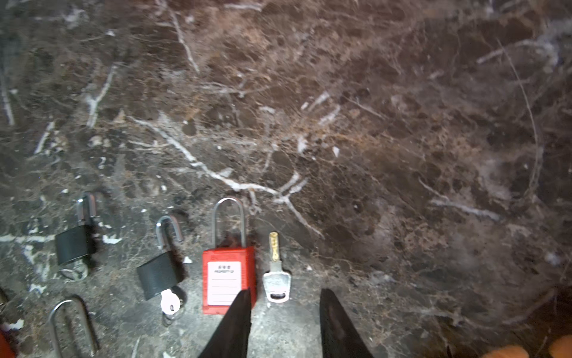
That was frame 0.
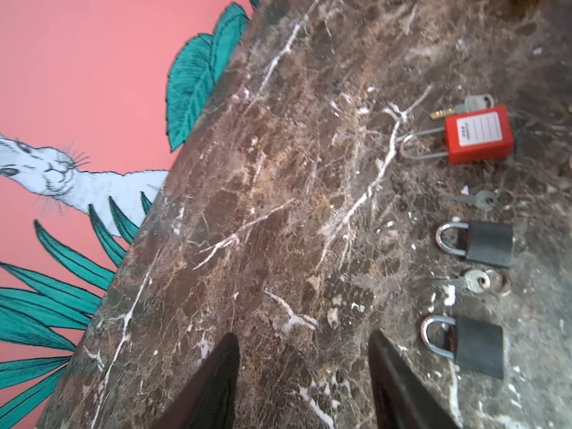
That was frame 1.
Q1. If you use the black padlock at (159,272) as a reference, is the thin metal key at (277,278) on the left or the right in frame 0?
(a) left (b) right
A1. b

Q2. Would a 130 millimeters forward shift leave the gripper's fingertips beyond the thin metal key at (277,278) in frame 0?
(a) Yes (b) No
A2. a

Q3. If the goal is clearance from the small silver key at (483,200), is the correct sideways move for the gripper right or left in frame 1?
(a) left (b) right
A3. a

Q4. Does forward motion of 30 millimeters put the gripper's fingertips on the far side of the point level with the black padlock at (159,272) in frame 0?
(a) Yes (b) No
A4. b

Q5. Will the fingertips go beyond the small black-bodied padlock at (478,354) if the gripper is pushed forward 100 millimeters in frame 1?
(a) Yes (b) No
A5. a

